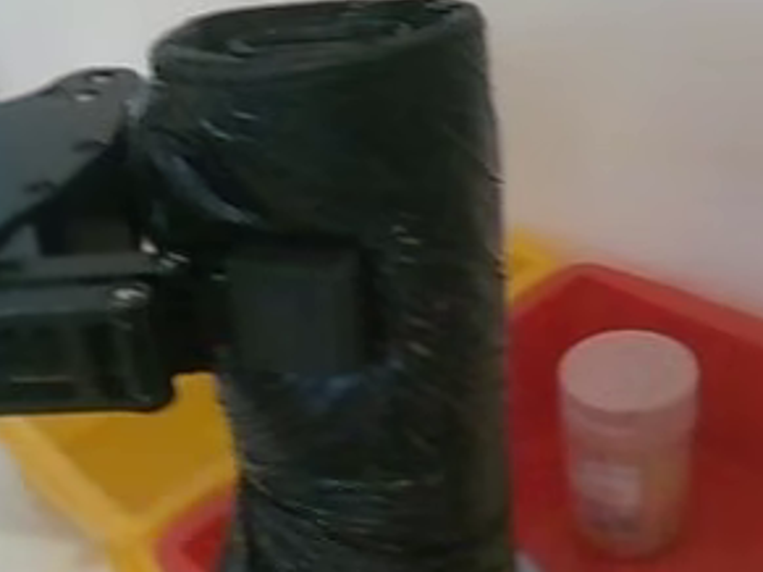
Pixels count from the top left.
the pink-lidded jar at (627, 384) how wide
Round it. 4 centimeters
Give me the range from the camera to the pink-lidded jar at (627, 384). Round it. 37 centimeters
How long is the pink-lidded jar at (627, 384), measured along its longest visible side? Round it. 9 centimeters
